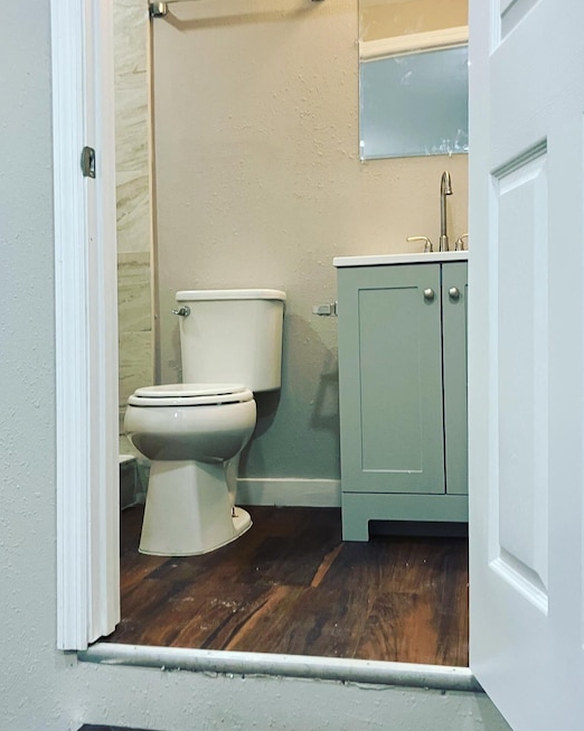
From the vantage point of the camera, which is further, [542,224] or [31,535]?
[31,535]

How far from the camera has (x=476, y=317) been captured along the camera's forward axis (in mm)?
1077

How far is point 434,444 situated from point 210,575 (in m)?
0.74

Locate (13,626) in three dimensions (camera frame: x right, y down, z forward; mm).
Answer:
(-530, 498, 1303)

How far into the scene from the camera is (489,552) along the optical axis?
1029 mm

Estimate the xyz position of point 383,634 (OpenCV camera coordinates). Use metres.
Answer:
(0.18, 0.51, 1.30)

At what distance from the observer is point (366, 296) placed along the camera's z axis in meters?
2.03

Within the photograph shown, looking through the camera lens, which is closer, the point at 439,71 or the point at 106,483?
the point at 106,483

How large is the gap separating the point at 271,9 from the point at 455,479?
182cm

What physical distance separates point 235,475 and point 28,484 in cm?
115

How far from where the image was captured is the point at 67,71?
4.07 ft

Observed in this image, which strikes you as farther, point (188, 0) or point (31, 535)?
point (188, 0)

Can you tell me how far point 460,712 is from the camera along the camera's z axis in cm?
109

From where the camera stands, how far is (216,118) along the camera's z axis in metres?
2.58

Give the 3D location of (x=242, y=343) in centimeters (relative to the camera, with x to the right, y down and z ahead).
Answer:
(-17, -8, 232)

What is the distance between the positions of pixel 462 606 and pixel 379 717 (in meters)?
0.43

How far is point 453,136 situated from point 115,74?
133 centimetres

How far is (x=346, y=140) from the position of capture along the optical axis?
2448mm

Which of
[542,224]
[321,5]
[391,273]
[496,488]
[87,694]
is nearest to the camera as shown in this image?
[542,224]

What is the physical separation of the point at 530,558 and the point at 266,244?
1.84 meters

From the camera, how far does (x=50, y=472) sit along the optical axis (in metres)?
1.27

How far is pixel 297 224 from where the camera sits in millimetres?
2510

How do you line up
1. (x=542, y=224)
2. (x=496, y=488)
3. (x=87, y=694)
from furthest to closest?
(x=87, y=694) → (x=496, y=488) → (x=542, y=224)
